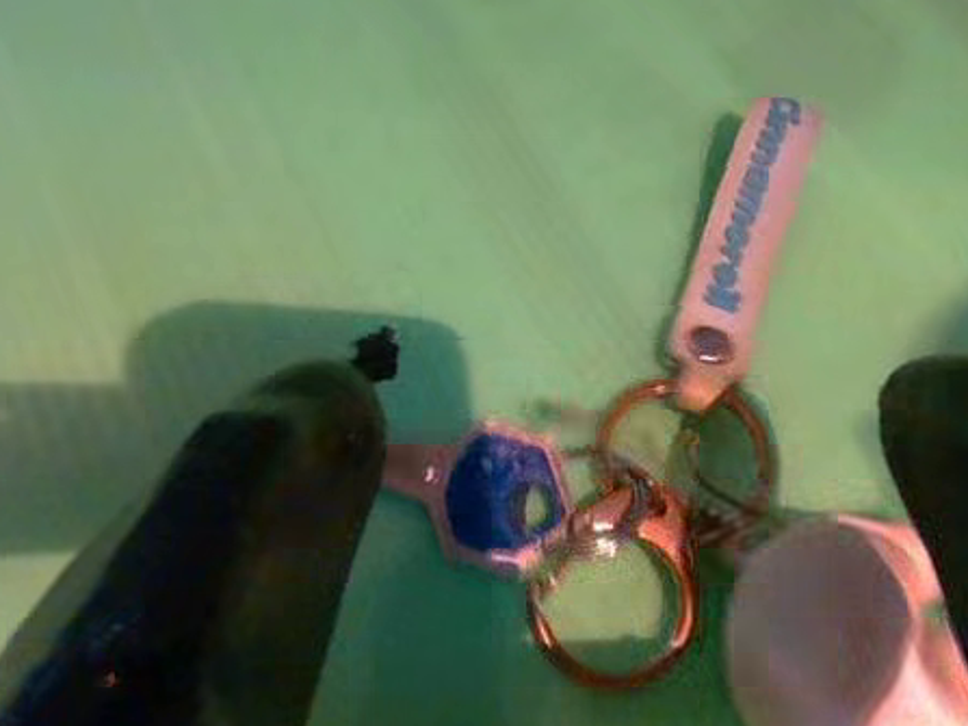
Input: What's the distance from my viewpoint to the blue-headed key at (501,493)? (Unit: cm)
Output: 14.3
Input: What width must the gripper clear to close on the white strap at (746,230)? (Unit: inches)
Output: 0.6
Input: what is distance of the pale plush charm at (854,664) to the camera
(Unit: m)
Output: 0.118
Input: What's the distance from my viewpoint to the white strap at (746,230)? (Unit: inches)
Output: 7.0
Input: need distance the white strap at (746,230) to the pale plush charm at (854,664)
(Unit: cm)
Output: 8.7
